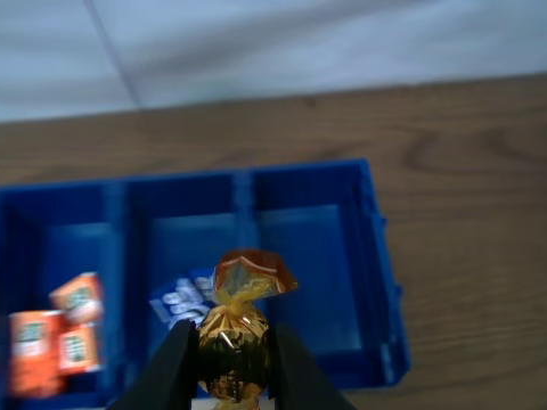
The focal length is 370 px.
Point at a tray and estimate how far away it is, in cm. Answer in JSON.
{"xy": [205, 216], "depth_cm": 36.2}
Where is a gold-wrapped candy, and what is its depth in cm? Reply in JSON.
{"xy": [254, 277], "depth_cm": 9.2}
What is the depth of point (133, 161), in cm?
39.3
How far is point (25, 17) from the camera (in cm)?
27.2
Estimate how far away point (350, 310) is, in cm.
32.8
